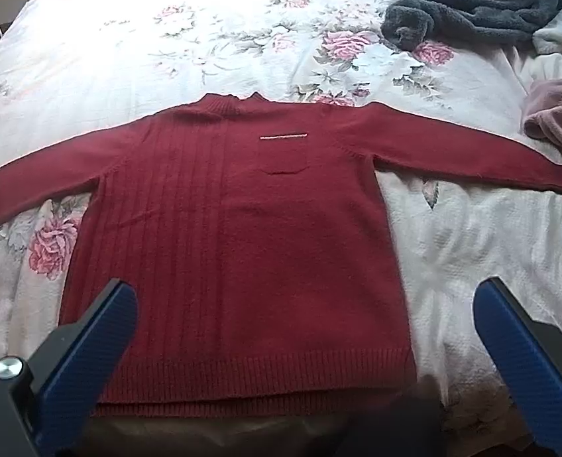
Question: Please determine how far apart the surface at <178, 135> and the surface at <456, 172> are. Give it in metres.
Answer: About 0.496 m.

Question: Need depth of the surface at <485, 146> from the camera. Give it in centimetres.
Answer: About 66.3 cm.

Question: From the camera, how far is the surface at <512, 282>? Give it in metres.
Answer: About 0.512 m.

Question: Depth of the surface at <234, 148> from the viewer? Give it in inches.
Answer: About 27.1 in.

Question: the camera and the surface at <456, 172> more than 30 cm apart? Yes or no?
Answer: Yes.

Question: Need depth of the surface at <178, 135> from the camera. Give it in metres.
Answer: About 0.718 m.

